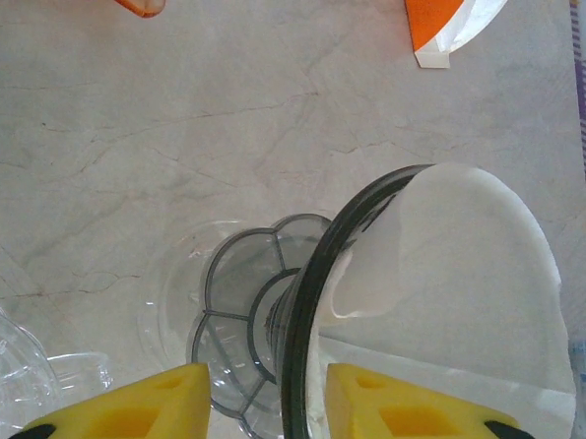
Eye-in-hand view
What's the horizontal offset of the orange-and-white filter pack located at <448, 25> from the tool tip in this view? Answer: 6.3 in right.
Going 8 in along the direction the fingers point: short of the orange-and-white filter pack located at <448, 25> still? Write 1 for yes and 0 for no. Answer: 1
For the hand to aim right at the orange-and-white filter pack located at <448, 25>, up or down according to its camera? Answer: Up.
